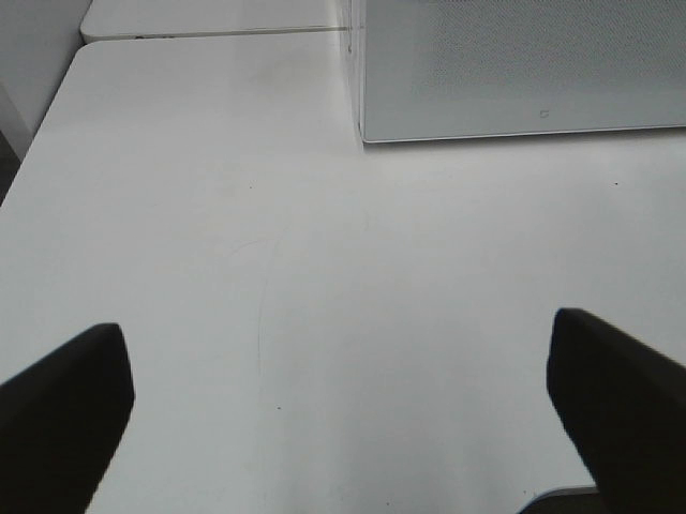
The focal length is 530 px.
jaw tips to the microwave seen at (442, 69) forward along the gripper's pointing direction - 39.5 centimeters
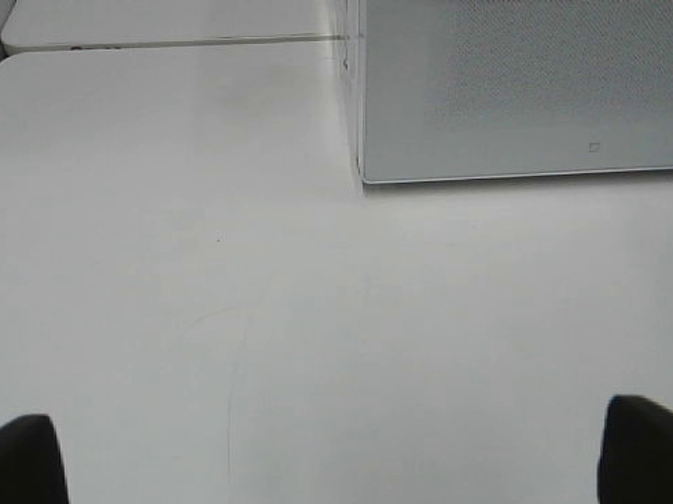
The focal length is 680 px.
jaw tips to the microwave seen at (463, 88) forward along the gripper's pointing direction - 38.0 centimeters
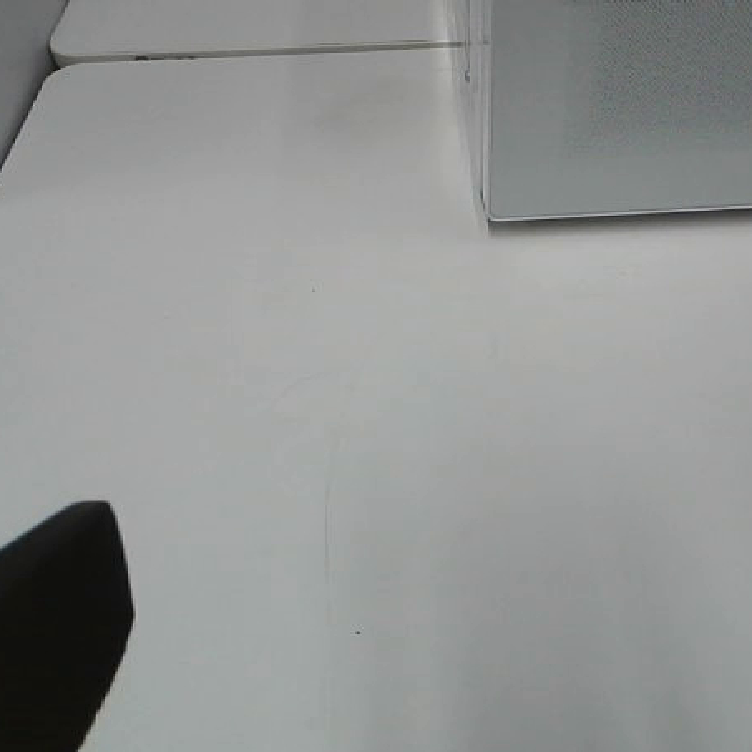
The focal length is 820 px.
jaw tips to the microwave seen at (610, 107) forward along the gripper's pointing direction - 39.5 centimeters
